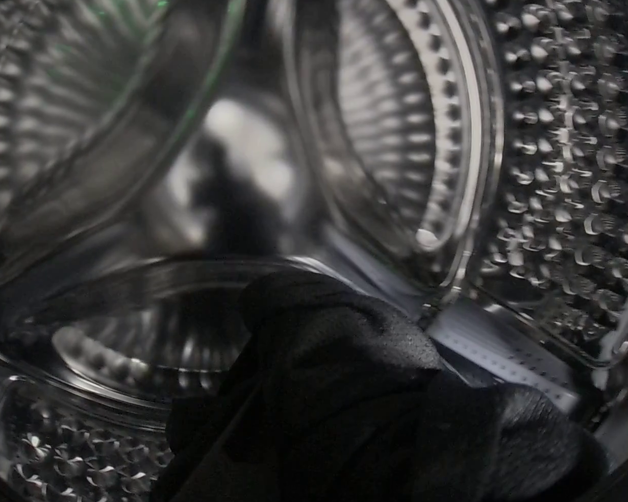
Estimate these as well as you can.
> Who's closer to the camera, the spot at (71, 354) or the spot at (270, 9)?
The spot at (270, 9)
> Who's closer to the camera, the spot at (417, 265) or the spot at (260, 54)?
The spot at (260, 54)
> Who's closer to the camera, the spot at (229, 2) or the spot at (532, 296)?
The spot at (229, 2)
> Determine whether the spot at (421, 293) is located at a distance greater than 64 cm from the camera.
Nope
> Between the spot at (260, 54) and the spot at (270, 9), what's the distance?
2.7 cm
